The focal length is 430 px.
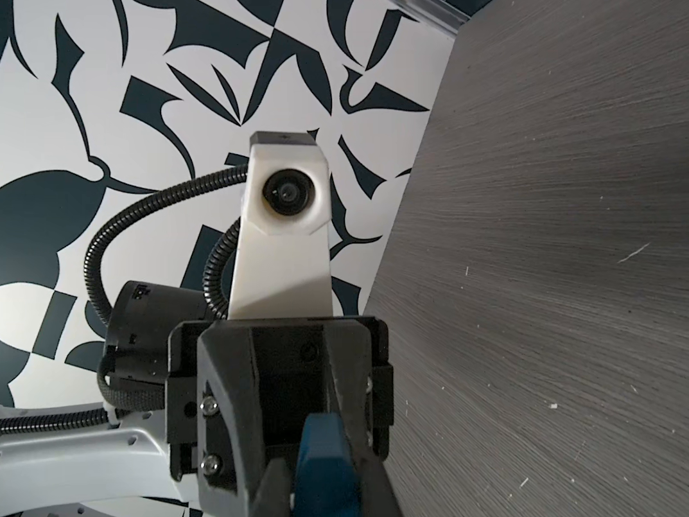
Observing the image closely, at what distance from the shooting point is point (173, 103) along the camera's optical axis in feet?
2.17

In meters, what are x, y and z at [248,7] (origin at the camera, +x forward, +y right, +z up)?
(0.681, -0.160, 0.386)

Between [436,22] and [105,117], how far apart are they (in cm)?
57.6

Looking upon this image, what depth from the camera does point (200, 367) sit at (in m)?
0.17

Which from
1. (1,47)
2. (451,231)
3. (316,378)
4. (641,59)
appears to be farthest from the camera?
(1,47)

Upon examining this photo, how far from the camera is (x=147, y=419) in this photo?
0.30 meters

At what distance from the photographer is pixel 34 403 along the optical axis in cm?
64.8

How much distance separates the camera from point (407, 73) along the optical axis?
0.77m

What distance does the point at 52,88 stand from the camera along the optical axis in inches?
24.01

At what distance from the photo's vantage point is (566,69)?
1.425ft

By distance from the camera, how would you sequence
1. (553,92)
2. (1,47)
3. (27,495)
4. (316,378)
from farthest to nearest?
1. (1,47)
2. (553,92)
3. (27,495)
4. (316,378)

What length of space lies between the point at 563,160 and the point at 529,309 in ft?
0.44

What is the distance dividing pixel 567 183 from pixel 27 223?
707 mm

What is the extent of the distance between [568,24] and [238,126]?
0.48m

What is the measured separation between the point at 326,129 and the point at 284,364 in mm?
611

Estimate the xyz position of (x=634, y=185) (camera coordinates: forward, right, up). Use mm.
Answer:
(325, 212, 51)

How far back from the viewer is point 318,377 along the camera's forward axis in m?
0.19

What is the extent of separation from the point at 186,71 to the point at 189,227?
233 millimetres

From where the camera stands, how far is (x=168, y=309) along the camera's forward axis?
25.1cm

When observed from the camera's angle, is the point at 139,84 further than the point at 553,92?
Yes

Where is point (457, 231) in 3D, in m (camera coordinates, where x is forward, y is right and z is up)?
(0.529, 0.135, 0.031)

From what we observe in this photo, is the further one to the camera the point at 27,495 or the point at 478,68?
the point at 478,68

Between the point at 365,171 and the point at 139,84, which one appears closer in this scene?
the point at 139,84
